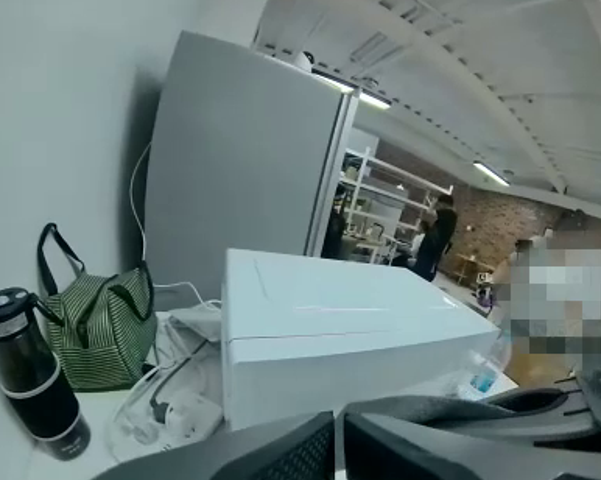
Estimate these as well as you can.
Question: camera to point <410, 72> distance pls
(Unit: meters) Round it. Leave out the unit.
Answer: 2.38

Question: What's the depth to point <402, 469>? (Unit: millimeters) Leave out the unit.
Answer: 45

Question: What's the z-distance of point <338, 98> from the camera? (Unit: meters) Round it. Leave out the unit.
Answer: 0.71

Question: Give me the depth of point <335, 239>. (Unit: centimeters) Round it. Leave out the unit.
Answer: 176

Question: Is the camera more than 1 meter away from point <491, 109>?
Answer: yes

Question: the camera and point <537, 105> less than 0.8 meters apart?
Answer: no

